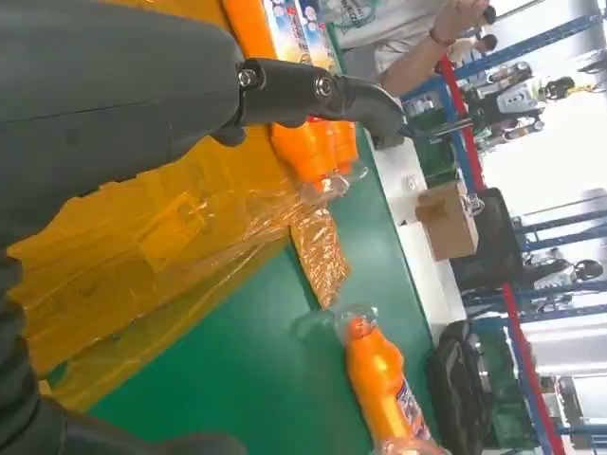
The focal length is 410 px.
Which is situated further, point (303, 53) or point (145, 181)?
point (303, 53)

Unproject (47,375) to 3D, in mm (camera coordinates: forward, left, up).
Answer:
(224, 142, -82)

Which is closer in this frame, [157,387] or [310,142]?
[157,387]

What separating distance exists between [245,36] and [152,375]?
14.43 inches

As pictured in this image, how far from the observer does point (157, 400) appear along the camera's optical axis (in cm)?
28.3

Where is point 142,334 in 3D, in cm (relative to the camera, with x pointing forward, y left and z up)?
(28.5, 11.3, -7.5)

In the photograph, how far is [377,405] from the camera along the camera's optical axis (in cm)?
50.2

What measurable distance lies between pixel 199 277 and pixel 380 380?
0.283 meters

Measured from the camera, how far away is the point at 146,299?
294mm

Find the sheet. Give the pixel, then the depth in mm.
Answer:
[156,246], 312 mm

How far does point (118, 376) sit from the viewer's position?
0.856 feet

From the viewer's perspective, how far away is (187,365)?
1.033ft

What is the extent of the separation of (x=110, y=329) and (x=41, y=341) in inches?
1.73

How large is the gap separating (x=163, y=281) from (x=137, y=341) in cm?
5.0

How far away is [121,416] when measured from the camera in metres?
0.256

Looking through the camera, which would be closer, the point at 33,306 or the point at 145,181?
the point at 33,306

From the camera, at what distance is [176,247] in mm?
331

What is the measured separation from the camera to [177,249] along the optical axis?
1.084 ft
